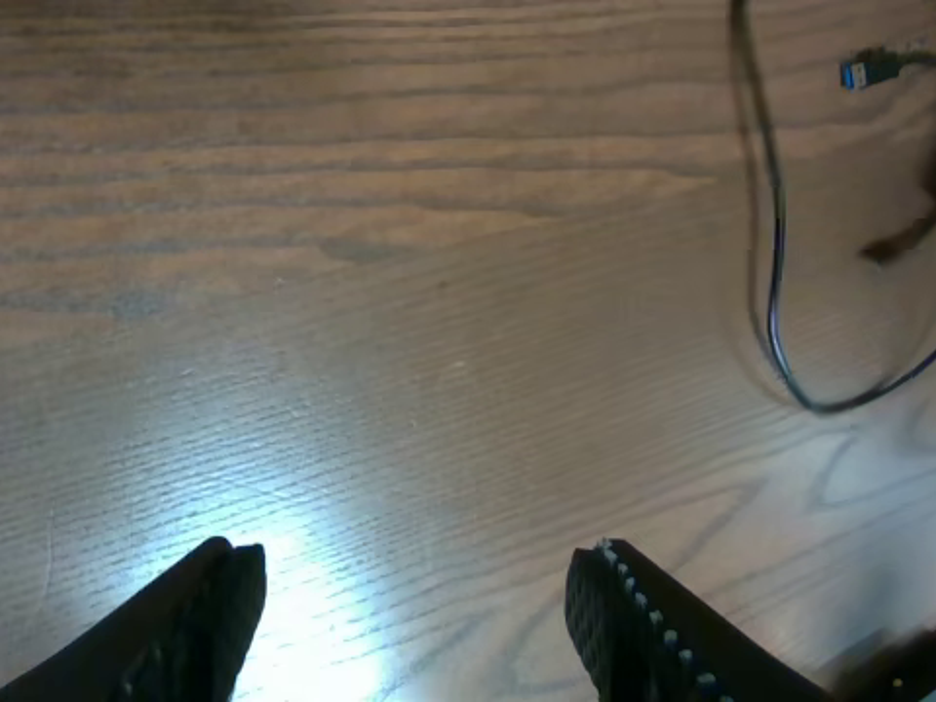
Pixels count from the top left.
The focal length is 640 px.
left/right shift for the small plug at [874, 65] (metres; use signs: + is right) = 0.256
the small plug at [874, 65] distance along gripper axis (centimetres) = 31.6
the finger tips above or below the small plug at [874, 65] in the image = below
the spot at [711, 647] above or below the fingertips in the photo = below
